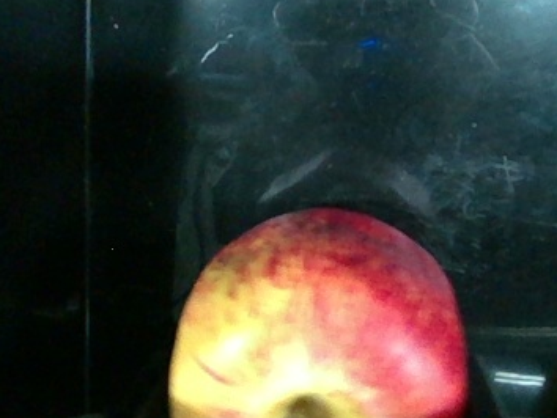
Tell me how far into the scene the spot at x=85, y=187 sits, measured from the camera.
19 cm.
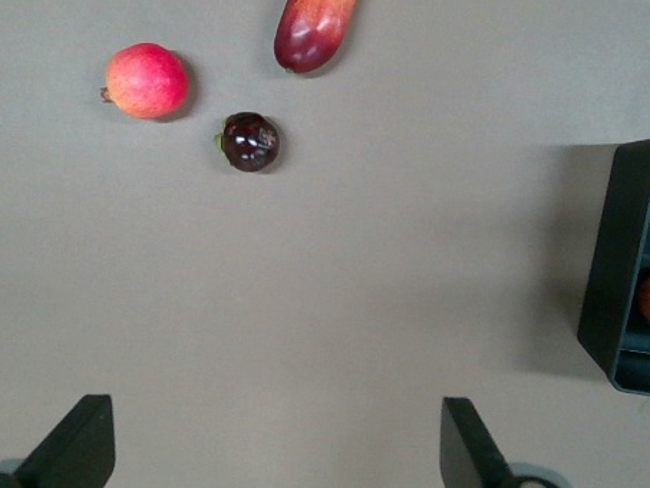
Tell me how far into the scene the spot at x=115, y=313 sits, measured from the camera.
64 cm.
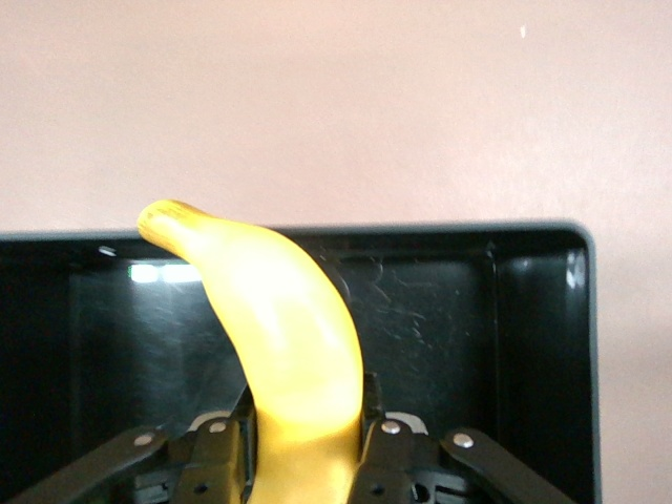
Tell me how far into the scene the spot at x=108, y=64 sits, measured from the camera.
29 cm.
